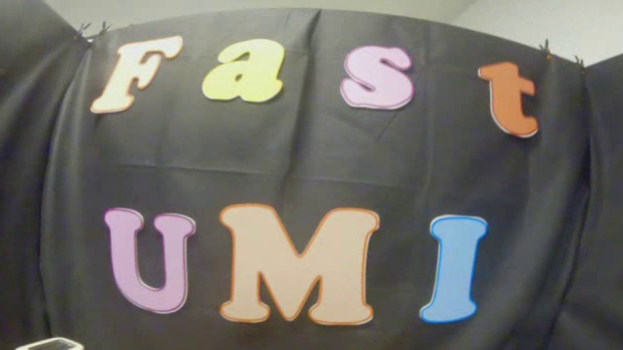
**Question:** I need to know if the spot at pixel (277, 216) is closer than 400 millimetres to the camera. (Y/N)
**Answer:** N

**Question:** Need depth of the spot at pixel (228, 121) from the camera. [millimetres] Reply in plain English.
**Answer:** Roughly 872 millimetres.

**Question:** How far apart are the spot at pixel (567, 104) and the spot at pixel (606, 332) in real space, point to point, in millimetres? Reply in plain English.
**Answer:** They're about 973 millimetres apart.

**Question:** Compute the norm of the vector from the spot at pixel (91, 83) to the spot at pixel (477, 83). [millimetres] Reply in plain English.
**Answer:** That's roughly 1356 millimetres.

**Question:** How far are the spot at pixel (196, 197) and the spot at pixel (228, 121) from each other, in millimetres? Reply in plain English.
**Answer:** It's about 255 millimetres.

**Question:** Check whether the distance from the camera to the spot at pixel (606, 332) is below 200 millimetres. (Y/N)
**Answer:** N

